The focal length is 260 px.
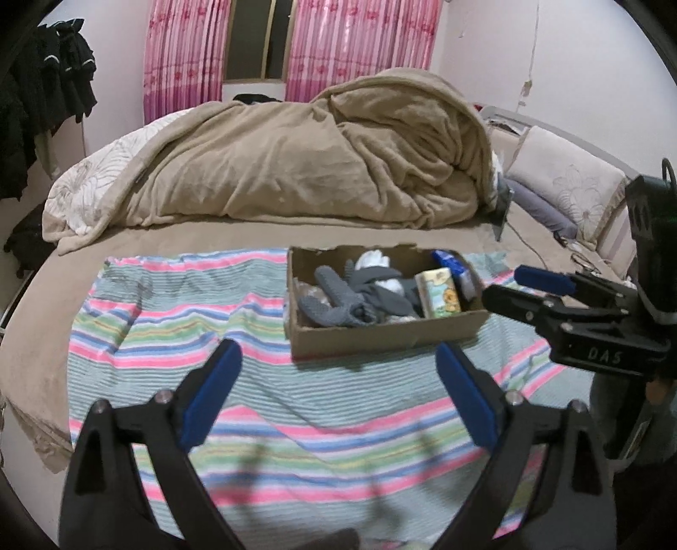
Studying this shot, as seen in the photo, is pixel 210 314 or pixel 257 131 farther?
pixel 257 131

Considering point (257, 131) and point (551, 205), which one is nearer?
point (257, 131)

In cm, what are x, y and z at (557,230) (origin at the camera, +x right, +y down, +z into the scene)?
(99.4, -19.3, 84.5)

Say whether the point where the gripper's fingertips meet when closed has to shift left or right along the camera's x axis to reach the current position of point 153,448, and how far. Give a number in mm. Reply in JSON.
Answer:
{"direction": "left", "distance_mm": 52}

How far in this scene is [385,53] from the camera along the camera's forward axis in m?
2.00

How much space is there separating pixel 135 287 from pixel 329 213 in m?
0.41

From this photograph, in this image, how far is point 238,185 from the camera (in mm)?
470

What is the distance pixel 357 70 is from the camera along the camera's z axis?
6.946 feet

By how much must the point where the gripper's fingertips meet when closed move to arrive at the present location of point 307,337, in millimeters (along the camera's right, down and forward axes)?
(-28, 27, 115)

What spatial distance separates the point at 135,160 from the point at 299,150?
1.296 feet

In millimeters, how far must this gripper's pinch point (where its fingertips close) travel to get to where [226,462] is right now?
139

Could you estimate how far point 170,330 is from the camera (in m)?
0.27

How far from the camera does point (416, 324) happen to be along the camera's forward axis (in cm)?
26.1

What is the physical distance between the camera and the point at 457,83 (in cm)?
193.9

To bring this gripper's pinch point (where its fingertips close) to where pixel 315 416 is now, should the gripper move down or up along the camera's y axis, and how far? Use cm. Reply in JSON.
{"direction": "down", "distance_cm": 10.8}

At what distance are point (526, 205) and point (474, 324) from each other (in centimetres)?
116.5

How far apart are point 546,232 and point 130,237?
143.2 centimetres

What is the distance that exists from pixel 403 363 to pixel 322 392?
0.339ft

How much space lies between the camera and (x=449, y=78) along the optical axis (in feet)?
6.69

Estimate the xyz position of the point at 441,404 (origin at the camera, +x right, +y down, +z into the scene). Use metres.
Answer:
(0.124, 0.156, 0.263)

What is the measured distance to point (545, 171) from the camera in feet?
3.20

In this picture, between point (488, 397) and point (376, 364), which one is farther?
point (376, 364)

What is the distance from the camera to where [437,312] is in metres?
0.29

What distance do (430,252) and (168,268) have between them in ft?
1.29

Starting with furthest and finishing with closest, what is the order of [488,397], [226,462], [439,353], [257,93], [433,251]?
[257,93] > [433,251] > [226,462] > [439,353] > [488,397]

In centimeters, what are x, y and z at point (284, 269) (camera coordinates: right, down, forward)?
(-7.8, -0.6, 38.0)

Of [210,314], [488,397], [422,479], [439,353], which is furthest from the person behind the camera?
[210,314]
